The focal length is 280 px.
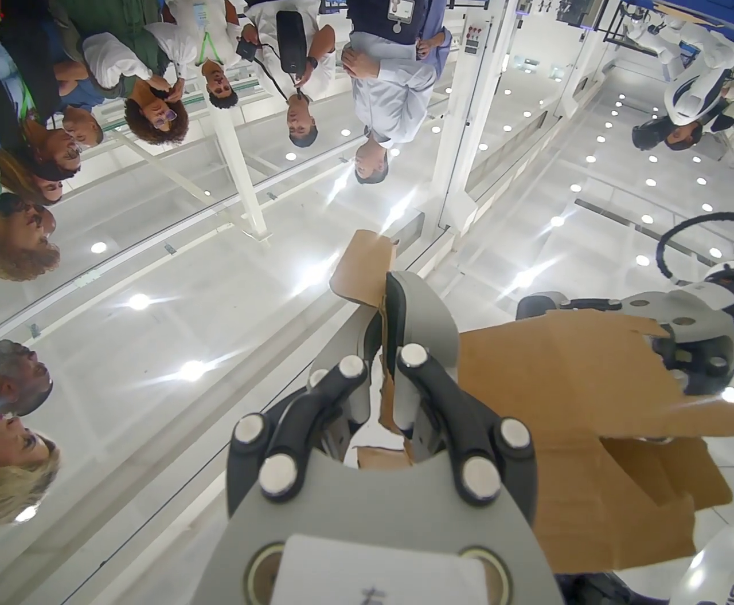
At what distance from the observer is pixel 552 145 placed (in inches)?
235.26

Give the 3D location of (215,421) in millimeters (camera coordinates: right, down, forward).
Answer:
(-2326, 1917, 3737)

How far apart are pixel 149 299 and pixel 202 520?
122.44 inches

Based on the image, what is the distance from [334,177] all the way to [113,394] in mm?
4785

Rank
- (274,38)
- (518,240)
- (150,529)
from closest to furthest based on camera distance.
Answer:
1. (274,38)
2. (150,529)
3. (518,240)

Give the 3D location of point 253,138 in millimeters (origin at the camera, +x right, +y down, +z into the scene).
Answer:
(-2199, -2583, 4665)

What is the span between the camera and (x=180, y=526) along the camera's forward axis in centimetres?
314.7

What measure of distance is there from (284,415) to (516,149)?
292.37 inches

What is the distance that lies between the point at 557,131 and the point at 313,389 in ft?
26.031

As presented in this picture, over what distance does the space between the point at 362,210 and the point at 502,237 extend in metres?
2.625

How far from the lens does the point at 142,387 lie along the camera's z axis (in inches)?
135.25

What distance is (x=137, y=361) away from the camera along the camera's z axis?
3.490 meters

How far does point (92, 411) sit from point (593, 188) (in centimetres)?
865.1

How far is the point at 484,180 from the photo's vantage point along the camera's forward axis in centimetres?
580.7

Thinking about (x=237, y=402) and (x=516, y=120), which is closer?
(x=237, y=402)

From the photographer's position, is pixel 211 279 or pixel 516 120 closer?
pixel 211 279

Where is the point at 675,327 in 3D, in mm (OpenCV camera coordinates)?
(182, 26, 162)

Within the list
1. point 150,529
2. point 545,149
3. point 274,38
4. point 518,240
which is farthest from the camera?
point 545,149

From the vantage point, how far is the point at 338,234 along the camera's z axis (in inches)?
193.06

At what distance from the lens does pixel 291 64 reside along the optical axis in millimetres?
1470

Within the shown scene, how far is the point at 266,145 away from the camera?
4.773 m

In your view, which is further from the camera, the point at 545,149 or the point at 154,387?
the point at 545,149

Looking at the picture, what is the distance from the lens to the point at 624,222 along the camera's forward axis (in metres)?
4.531
